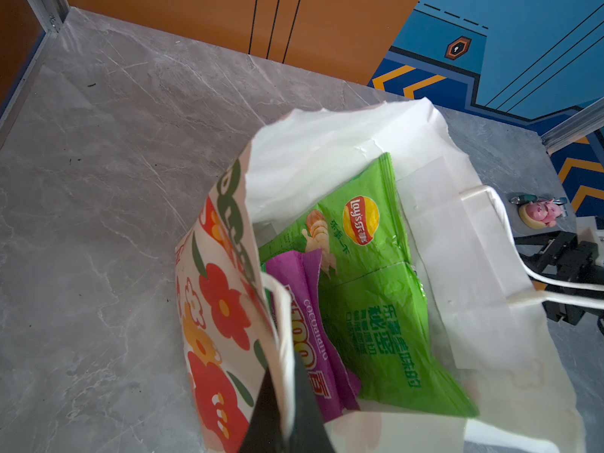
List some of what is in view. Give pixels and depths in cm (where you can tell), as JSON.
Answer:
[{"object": "small pink toy figurine", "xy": [542, 211], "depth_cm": 55.8}, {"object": "magenta packet", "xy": [309, 313]}, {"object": "green packet", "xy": [371, 282], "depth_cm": 19.5}]

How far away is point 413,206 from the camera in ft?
0.66

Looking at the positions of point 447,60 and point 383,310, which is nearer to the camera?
point 383,310

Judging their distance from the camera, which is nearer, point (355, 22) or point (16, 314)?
point (16, 314)

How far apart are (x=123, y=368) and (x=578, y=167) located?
1.08 m

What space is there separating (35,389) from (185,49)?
50.9cm

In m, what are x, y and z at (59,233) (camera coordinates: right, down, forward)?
(-0.298, 0.008, 0.293)

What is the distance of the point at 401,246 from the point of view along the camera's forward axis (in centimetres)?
18.5

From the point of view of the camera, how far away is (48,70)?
14.01 inches

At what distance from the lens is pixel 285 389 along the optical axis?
70 millimetres

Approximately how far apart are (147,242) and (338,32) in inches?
19.40

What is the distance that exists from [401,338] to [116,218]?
35.2 cm

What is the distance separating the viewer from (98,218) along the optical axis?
31.3cm

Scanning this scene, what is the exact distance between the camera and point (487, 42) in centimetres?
52.8

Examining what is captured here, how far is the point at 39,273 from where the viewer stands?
0.899 ft

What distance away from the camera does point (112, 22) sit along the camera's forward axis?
42.0 centimetres

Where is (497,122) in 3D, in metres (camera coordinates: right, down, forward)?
(0.511, -0.257, 0.696)

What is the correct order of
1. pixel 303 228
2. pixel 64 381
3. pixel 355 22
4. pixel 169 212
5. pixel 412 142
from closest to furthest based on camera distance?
pixel 412 142
pixel 303 228
pixel 64 381
pixel 169 212
pixel 355 22
